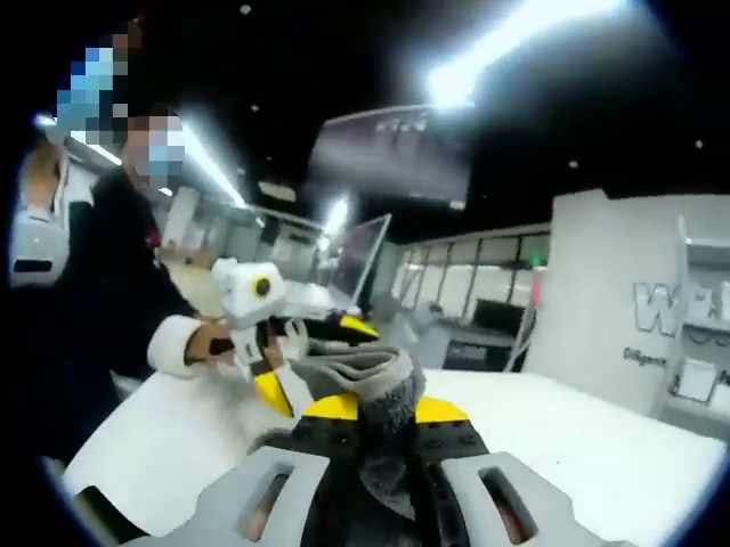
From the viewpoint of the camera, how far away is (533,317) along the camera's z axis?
226.3 centimetres

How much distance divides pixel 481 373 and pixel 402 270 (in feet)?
18.382

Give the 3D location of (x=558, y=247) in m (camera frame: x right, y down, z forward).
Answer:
(2.009, -0.402, 2.174)

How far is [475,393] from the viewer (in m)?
0.532

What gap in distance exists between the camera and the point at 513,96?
1.306m

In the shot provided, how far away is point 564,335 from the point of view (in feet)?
6.373

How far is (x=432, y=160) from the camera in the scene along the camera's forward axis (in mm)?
553

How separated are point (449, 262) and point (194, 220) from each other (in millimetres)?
5497

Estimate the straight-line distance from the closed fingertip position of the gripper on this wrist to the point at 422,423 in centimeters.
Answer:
4.9

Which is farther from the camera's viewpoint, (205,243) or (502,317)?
(205,243)

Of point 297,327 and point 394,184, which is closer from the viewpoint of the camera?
point 297,327

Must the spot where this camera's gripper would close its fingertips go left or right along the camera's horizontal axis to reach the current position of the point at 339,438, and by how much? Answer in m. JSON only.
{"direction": "left", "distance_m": 0.025}

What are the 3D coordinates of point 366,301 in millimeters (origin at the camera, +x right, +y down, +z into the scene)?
(-42, 56, 742)

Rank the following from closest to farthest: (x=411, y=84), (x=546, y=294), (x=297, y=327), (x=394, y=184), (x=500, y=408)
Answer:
(x=297, y=327) → (x=500, y=408) → (x=394, y=184) → (x=411, y=84) → (x=546, y=294)

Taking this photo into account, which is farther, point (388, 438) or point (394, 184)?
point (394, 184)

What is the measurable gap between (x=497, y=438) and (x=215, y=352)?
46.3 cm

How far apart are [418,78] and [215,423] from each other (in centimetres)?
222.3

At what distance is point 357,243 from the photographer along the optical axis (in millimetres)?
701

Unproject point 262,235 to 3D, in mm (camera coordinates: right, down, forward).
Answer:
(-2416, -991, 4501)

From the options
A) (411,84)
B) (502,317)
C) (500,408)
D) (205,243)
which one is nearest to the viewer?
(500,408)

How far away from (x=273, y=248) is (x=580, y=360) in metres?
5.326

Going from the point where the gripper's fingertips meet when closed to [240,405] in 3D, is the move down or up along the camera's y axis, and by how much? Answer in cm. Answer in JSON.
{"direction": "down", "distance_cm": 10.7}

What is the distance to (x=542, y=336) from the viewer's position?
2149 mm

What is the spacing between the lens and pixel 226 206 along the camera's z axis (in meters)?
4.041

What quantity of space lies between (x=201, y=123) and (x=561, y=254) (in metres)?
4.886

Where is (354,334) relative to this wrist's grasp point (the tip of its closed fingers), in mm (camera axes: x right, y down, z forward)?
(-43, 7, 161)

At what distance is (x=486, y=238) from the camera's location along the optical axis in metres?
4.267
